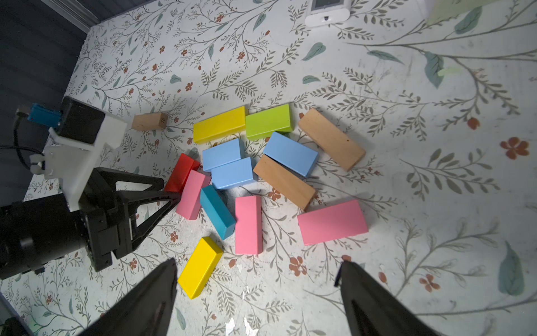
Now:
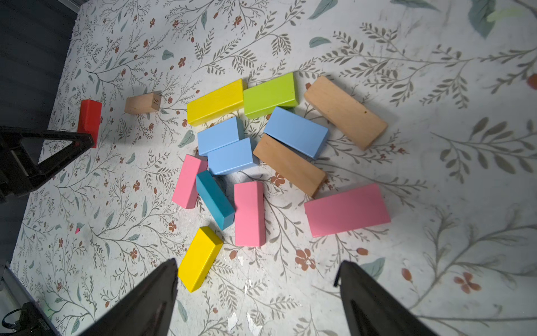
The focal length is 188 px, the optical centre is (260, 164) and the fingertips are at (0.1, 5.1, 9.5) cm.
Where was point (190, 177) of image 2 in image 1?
[194, 191]
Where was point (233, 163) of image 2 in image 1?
[234, 179]
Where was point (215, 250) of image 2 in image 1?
[216, 258]
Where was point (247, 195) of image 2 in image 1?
[247, 208]
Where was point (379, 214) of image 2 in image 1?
[359, 225]
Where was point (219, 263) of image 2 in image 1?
[218, 271]
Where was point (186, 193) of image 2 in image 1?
[190, 206]
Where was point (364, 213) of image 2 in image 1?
[347, 225]
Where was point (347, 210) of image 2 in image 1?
[333, 222]
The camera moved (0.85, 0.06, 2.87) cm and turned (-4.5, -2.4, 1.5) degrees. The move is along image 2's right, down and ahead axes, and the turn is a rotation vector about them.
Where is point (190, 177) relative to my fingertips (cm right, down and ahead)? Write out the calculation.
In image 1: (194, 191)
Lens distortion: small
Without the rotation = (194, 191) rotated by (4.5, 2.4, -1.5) degrees = (204, 177)
Disparity in x = 204 − 190 = 14 px
Pixels from centre = 204 − 260 = -56 px
Depth = (focal length × move right − pixels from centre × move ahead) / disparity = (188 × 0.85 − (-56) × 2.87) / 14 = (159.8 − (-160.72)) / 14 = 320.52 / 14 = 22.9 cm
Right of the camera ≈ -8.6 cm
Down from the camera ≈ 1.4 cm
From the fingertips = (right, down, depth) − fingertips = (-8.6, 1.4, 22.9) − (0.1, 5.1, 9.5) = (-8.7, -3.7, 13.4) cm
Would the fingertips close on that exact spot? no
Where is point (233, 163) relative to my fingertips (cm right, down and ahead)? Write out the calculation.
In image 1: (234, 179)
Lens distortion: small
Without the rotation = (234, 179) rotated by (4.5, 2.4, -1.5) degrees = (242, 165)
Disparity in x = 242 − 233 = 9 px, too small to triangulate
Estimated depth ≈ 21.3 cm
Right of the camera = (x − centre x) × depth / focal length = (233 − 260) × 21.3 / 188 = -3.1 cm
Down from the camera = (y − centre y) × depth / focal length = (163 − 164) × 21.3 / 188 = -0.1 cm
From the fingertips = (right, down, depth) − fingertips = (-3.1, -0.1, 21.3) − (0.1, 5.1, 9.5) = (-3.2, -5.2, 11.8) cm
Would the fingertips close on that exact spot? no
